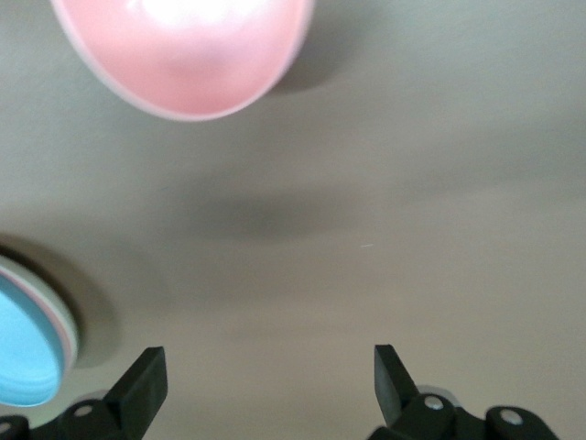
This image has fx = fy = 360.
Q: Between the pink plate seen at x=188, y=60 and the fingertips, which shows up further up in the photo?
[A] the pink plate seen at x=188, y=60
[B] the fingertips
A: A
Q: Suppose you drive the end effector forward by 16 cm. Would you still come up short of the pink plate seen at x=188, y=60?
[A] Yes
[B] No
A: B
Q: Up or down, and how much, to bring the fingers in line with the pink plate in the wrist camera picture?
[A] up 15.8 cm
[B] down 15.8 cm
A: A
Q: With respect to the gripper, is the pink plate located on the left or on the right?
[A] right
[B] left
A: B
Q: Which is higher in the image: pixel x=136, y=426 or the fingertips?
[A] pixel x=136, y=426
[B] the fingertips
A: B
